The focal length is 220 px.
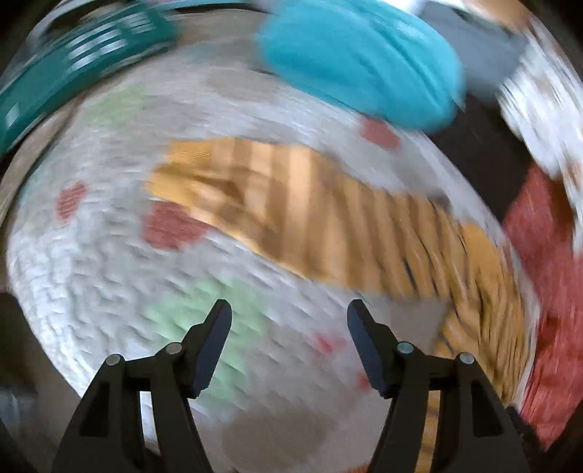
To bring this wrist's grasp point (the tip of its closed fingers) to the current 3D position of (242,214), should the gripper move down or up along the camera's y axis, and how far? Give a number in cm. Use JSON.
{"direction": "up", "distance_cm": 6.1}

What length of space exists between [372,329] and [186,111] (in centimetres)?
28.4

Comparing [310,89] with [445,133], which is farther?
[445,133]

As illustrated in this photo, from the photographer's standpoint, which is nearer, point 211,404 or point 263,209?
point 211,404

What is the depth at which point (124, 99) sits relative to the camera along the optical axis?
18.4 cm

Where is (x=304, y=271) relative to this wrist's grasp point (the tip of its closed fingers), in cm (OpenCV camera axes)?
(1.3, -1.0, 6.6)

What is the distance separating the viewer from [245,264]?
18.3 centimetres

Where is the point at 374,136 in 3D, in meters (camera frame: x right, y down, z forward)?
(0.140, -0.177, 0.320)

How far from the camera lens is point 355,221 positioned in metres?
0.240

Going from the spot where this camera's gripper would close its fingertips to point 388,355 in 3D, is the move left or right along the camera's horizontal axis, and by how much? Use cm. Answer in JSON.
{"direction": "right", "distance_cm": 3.7}

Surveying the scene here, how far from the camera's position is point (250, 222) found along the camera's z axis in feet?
0.619

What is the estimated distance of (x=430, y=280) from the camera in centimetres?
24.0

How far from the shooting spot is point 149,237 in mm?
161

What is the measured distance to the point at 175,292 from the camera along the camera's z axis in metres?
0.155

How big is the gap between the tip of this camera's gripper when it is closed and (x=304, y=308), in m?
0.060

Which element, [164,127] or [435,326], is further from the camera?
[435,326]

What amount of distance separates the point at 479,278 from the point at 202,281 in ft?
1.220

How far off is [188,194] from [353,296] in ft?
0.597

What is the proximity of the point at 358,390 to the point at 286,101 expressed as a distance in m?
0.369

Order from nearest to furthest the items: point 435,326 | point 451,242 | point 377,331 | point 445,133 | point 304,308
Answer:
point 377,331, point 304,308, point 435,326, point 451,242, point 445,133

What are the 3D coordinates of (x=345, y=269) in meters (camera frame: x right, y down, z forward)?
(0.054, 0.024, 0.209)

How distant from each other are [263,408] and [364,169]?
299mm

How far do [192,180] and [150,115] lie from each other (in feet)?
0.399

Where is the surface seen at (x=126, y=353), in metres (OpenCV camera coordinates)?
(-0.128, 0.086, 0.125)

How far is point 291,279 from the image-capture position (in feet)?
0.633

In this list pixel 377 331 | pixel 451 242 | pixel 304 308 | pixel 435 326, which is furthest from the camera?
pixel 451 242

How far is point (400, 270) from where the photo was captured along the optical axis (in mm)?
233
